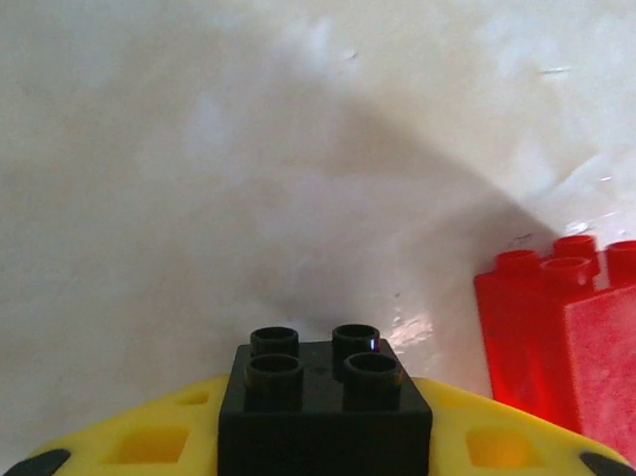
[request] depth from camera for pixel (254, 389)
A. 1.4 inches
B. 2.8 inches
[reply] B. 2.8 inches
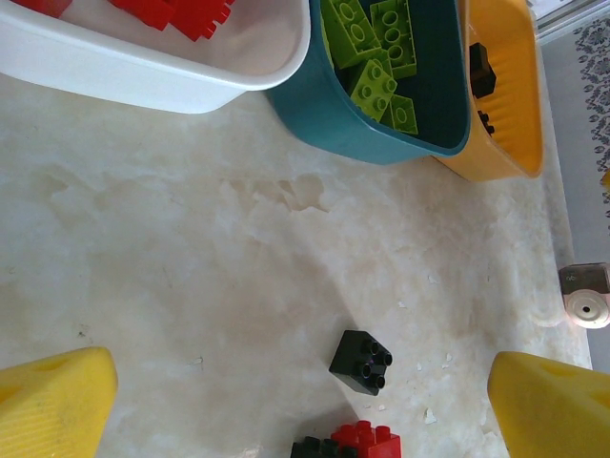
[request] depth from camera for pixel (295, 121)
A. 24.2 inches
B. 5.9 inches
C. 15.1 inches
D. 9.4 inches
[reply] D. 9.4 inches
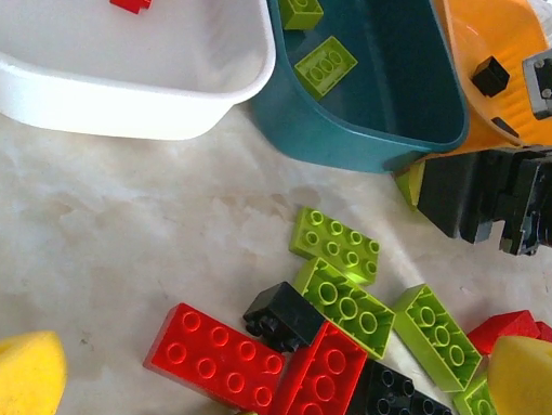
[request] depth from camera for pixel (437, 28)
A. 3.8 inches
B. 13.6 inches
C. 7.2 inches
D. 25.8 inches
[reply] B. 13.6 inches
